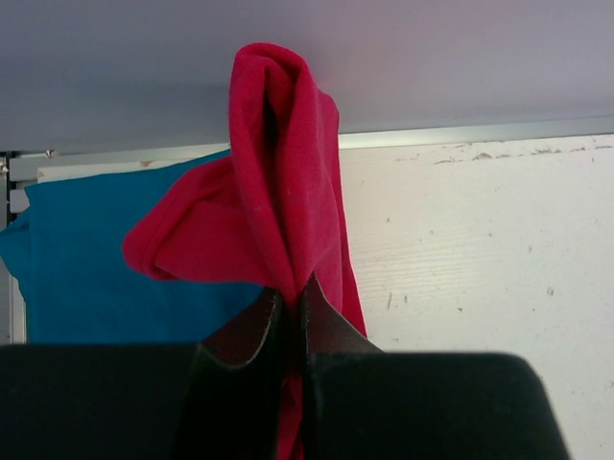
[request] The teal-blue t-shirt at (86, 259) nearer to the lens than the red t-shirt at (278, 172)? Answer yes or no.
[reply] No
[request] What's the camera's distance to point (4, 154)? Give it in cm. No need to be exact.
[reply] About 33 centimetres
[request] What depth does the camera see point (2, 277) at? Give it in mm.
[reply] About 322 millimetres
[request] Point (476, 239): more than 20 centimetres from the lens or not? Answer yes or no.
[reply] Yes
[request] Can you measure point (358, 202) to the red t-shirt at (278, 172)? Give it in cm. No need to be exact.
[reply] About 23 centimetres
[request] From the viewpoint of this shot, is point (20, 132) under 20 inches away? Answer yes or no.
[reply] Yes
